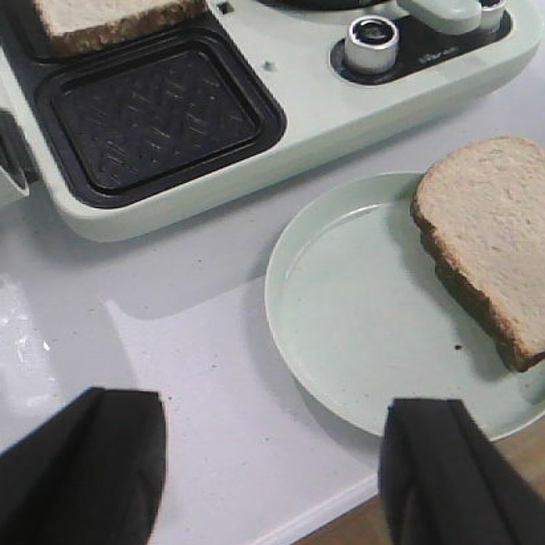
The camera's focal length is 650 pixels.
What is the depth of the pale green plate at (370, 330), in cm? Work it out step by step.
Real span ≈ 17.6 cm
Opposite edges: (297, 215), (508, 433)
Span in pixels = √((508 − 297)² + (433 − 215)²) = 303 px
Distance from the camera = focal length × real span ÷ span in pixels = 650 × 17.6 ÷ 303 = 37.8 cm
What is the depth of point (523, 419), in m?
0.35
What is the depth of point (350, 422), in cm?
34.0
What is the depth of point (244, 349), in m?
0.38
